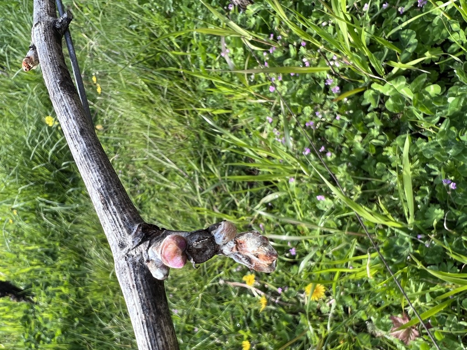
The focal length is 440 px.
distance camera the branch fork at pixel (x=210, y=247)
9.6 centimetres
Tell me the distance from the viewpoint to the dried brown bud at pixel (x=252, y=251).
9.1 centimetres
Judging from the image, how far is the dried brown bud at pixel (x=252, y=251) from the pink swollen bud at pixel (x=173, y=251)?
1.6 centimetres
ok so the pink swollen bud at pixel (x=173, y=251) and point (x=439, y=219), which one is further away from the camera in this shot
point (x=439, y=219)
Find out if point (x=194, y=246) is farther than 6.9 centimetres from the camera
yes
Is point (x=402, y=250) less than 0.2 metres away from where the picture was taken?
yes
